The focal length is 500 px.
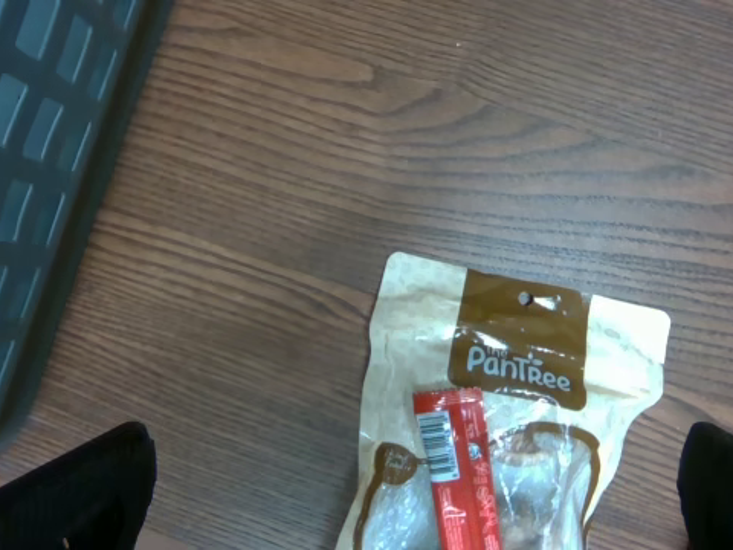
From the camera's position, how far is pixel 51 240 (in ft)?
0.816

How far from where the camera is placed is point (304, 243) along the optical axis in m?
0.280

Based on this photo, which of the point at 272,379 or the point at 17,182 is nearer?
the point at 17,182

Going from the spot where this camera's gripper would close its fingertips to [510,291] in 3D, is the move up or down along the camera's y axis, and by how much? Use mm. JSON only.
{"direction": "up", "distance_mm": 25}

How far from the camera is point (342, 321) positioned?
0.905 ft

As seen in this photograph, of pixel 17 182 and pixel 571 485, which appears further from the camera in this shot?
pixel 571 485

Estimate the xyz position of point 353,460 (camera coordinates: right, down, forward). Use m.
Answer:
(-0.007, 0.102, 0.273)

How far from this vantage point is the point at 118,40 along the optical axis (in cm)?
24.4

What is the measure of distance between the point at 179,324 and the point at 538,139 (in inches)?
8.85

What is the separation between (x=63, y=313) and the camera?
0.291 meters

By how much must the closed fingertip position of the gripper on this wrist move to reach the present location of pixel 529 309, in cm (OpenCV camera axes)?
(7.9, -1.6, 16.3)

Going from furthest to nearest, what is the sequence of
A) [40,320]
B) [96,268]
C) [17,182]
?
[96,268] → [40,320] → [17,182]

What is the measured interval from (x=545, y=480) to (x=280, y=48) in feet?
0.896

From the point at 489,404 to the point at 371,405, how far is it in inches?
2.43

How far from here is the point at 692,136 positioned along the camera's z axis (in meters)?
0.260

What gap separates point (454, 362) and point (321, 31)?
199 mm

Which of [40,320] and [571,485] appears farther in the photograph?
[40,320]

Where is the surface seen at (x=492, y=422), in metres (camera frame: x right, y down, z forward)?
(0.062, 0.072, 0.238)

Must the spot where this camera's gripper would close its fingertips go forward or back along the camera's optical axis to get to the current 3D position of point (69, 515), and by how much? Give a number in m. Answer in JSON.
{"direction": "back", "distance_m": 0.025}

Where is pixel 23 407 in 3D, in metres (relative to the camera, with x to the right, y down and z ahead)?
(-0.184, 0.071, 0.281)

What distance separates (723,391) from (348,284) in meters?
0.214

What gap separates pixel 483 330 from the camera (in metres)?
0.252

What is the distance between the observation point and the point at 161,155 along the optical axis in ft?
0.951

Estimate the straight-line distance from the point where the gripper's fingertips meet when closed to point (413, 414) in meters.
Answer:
0.157

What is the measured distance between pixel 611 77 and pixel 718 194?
0.290ft

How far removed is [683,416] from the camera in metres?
0.255

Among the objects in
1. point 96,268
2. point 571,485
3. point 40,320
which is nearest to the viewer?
point 571,485
